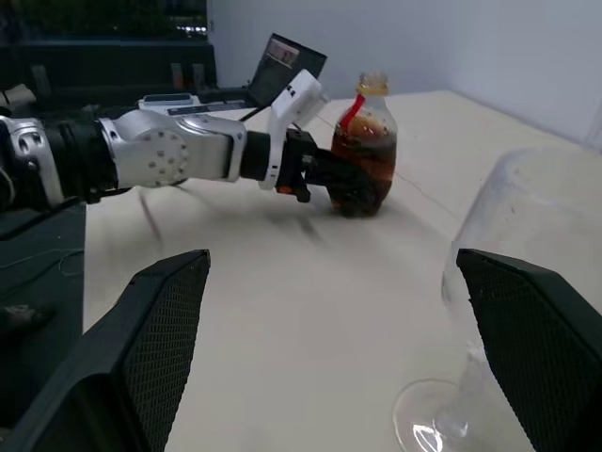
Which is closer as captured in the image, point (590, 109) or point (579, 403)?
point (579, 403)

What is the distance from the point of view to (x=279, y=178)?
38.0cm

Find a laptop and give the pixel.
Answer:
(291, 57)

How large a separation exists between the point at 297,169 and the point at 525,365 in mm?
319

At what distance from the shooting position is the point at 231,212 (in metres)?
0.41

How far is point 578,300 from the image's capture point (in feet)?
0.23

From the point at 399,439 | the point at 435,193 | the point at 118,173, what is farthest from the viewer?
the point at 435,193

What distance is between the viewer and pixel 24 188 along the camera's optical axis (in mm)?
284

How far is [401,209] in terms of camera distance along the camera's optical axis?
43.9cm

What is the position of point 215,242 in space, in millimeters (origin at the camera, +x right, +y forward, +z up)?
(-77, 371, -21)

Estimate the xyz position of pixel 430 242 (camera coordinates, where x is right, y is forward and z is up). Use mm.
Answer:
(144, 393, -22)

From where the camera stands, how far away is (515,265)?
0.08m

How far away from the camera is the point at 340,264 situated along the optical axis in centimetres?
35.6

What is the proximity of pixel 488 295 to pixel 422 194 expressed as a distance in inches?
15.87

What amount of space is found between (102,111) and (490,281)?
1.096 feet

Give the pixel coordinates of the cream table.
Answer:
(281, 319)

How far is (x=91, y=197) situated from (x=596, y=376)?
0.34m

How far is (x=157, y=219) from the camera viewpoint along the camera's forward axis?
0.40 m

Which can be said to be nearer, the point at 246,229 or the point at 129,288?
the point at 129,288
